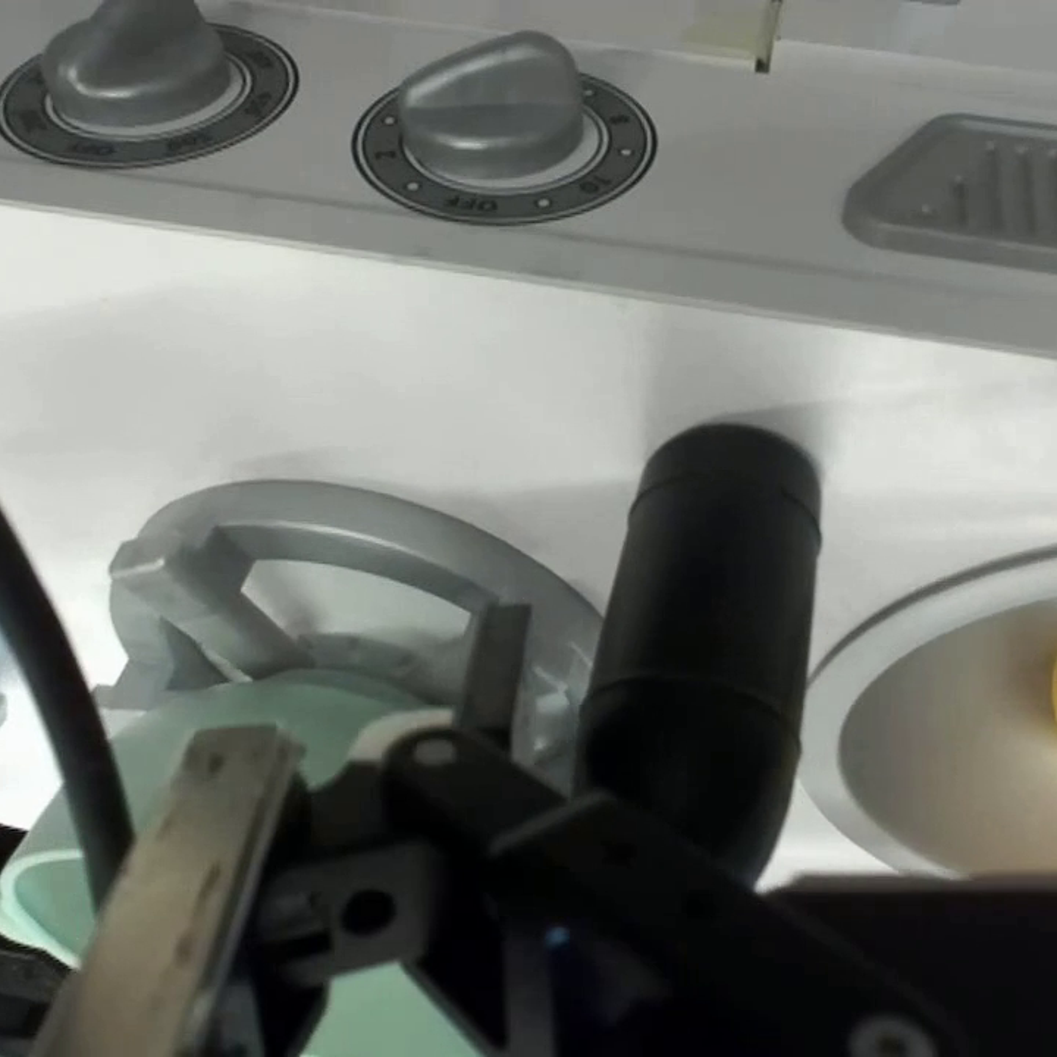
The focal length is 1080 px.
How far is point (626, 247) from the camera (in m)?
0.18
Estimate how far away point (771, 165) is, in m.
0.20
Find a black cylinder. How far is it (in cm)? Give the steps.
Pixel: (702, 655)
Endpoints: (605, 620), (806, 667)
Span in the image = sqrt((806 - 605)^2 + (667 - 620)^2) = 206 px
Actual span: about 3.2 cm
Distance = focal length * actual span / span in the image = 1080 * 3.2 / 206 = 16.8 cm
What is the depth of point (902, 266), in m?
0.18
